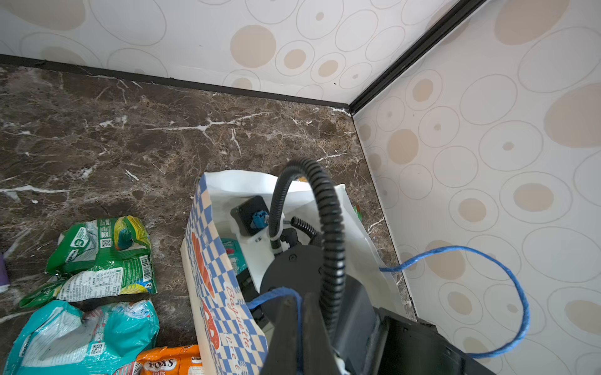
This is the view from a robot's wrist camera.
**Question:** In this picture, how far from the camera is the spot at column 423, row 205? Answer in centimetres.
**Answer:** Roughly 63.9 cm from the viewpoint.

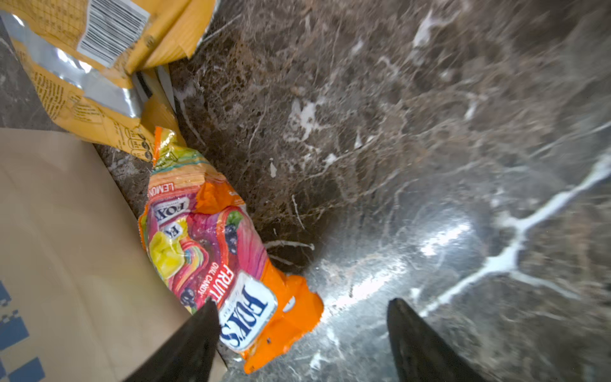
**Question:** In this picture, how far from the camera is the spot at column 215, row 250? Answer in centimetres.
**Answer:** Roughly 13.4 cm from the viewpoint.

